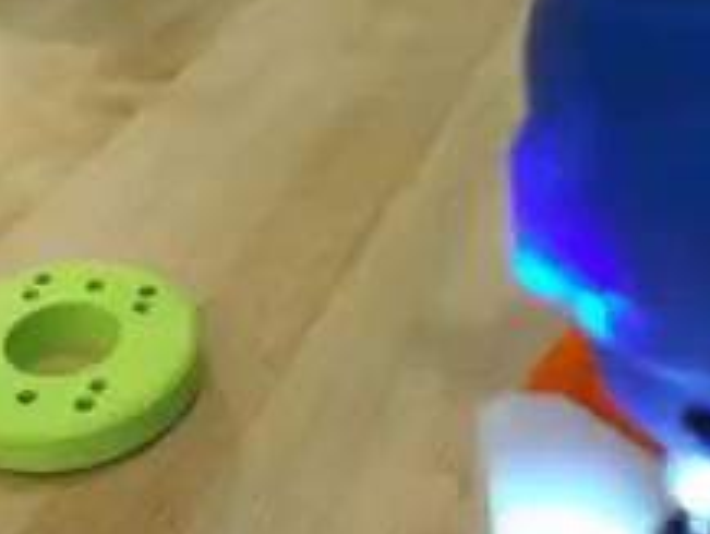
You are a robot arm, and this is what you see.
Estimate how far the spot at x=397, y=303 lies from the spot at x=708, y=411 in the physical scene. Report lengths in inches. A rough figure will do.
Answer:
14 inches.
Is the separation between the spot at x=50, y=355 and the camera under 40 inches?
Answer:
Yes.
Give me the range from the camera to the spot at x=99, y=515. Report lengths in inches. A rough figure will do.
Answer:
15 inches.
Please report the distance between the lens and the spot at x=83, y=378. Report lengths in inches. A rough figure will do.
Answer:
16 inches.
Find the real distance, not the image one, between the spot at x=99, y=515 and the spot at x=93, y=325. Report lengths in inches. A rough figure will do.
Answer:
3 inches.
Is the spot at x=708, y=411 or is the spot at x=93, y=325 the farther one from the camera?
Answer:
The spot at x=93, y=325.
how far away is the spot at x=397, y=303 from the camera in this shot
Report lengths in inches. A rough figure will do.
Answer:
18 inches.
